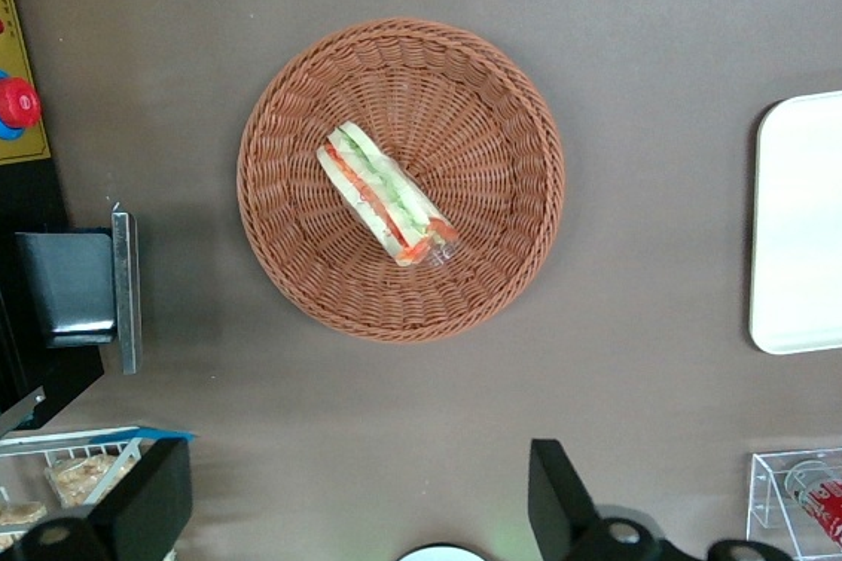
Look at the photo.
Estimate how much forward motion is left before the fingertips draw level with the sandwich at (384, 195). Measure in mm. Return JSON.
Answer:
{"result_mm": 326}
